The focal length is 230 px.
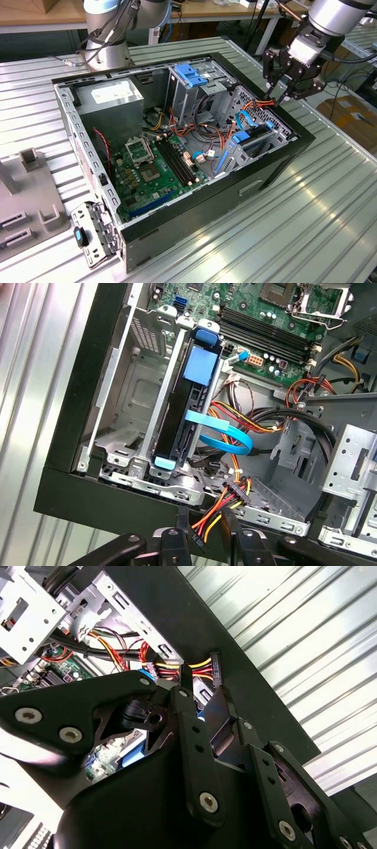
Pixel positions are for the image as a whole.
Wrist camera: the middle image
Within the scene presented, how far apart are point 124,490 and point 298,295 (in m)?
0.341

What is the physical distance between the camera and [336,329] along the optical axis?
32.1 centimetres

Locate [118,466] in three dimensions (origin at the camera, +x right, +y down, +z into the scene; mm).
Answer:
(-55, 31, 184)

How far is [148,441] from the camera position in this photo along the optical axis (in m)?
0.188

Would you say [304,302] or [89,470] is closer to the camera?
[89,470]

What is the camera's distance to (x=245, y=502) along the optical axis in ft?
0.578

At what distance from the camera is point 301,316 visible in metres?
0.323

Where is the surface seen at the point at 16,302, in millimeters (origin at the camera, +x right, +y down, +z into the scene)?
(-234, -170, 313)

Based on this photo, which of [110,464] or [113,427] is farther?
[113,427]

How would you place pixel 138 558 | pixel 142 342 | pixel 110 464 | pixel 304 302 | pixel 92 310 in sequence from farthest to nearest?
pixel 304 302
pixel 142 342
pixel 110 464
pixel 92 310
pixel 138 558

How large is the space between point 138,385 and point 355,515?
287mm

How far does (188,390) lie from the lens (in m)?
0.187

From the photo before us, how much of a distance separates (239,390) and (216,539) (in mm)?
220

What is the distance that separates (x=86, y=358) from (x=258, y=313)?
25.8 centimetres

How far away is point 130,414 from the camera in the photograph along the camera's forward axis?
1.090 ft

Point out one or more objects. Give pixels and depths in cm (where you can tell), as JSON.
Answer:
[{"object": "grey metal drive cage", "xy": [126, 400], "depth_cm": 33.0}, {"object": "light blue ribbon cable", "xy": [242, 439]}, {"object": "disk", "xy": [185, 409], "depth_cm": 18.8}]

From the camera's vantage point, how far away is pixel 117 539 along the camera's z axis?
99mm

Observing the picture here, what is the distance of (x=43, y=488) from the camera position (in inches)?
6.55
